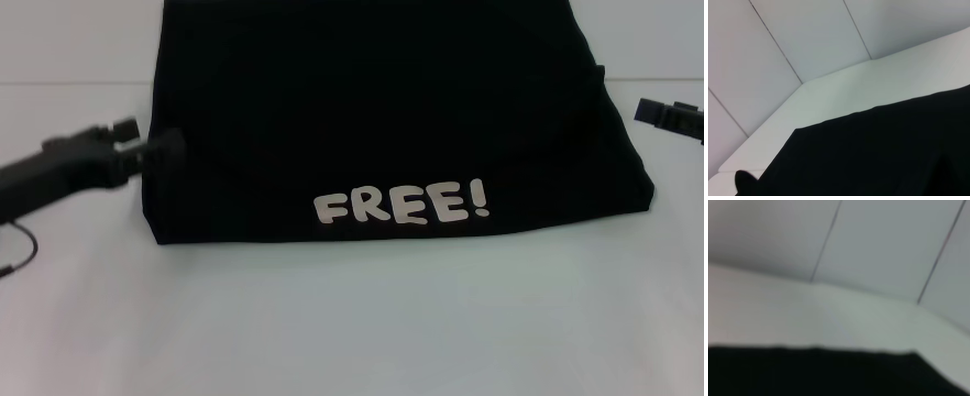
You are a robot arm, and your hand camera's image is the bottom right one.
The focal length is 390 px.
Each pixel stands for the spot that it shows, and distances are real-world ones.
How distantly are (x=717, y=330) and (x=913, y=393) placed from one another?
1.000 ft

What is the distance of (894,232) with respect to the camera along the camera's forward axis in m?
1.105

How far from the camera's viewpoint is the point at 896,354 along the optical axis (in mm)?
731

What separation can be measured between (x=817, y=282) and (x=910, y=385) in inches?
19.01

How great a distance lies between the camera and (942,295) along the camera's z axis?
1211mm

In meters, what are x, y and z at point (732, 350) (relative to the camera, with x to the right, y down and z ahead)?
(-0.141, 0.070, 0.537)

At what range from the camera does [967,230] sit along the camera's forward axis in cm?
116.7

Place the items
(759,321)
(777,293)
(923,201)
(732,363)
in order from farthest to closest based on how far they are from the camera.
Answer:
(923,201) > (777,293) > (759,321) > (732,363)

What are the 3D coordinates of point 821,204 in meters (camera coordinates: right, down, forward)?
(-0.042, -0.227, 0.960)

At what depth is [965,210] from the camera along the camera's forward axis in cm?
118.2

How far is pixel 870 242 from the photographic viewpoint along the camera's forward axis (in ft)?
3.539

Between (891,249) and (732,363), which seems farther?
(891,249)

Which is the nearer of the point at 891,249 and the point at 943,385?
the point at 943,385

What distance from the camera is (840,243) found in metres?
1.033

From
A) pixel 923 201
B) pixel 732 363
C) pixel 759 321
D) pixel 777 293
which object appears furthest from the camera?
pixel 923 201

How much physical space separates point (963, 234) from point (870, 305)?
39.7 cm

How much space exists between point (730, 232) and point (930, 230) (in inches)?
22.91

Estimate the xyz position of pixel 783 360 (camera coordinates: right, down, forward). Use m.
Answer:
(-0.077, 0.087, 0.558)

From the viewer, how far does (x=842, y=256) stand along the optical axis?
1.053 meters

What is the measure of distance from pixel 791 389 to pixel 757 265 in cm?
51.1

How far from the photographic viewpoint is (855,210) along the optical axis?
1016 mm

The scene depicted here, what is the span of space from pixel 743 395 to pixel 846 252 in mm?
660

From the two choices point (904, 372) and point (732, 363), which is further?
point (904, 372)
